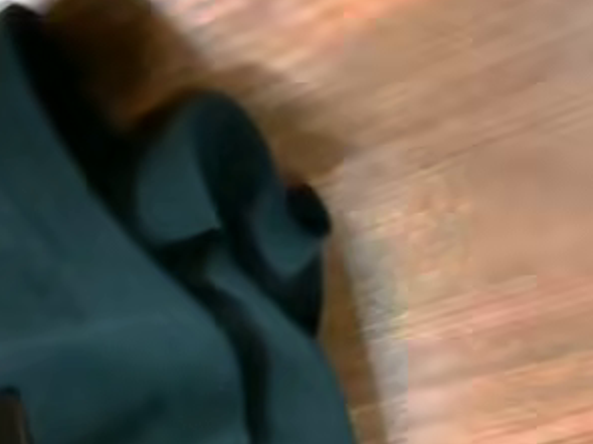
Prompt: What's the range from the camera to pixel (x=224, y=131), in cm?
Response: 13.7 cm

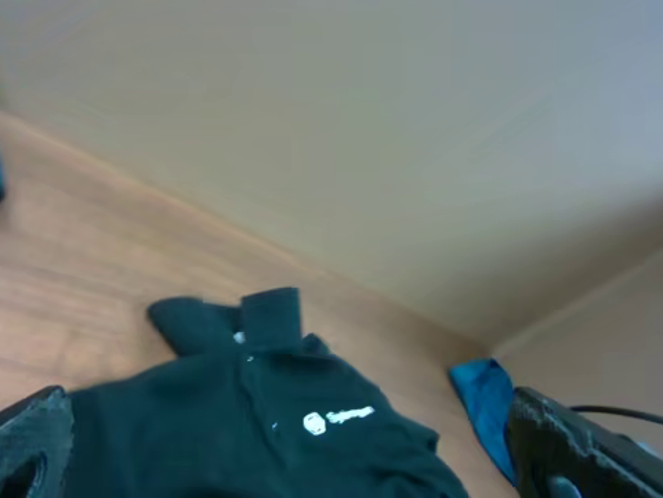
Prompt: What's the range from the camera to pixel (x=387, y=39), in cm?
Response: 54.3 cm

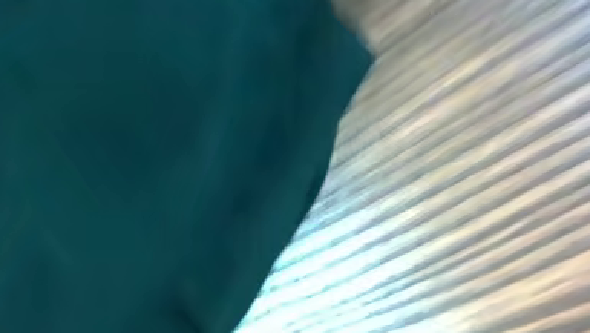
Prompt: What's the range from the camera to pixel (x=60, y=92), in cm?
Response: 17.7 cm

